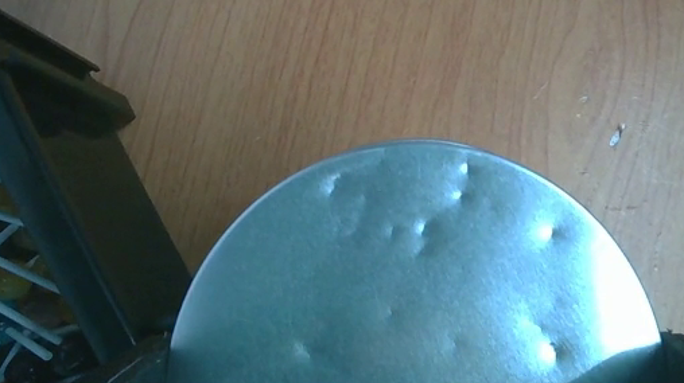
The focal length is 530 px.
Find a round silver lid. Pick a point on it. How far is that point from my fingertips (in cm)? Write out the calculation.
Where the fingertips would meet: pixel (417, 369), depth ≈ 9.5 cm
Round silver lid: pixel (416, 324), depth ≈ 8.3 cm
Ahead = object depth − fingertip depth = 8.3 − 9.5 = -1.2 cm
Right of the fingertips ≈ 0.0 cm
Down from the fingertips ≈ -1.1 cm
Straight-line distance = √(ahead² + right² + down²) = √((-1.2)² + 0.0² + (-1.1)²) = 1.6 cm
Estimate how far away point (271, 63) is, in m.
0.204
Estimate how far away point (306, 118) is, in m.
0.202
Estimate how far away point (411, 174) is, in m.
0.088
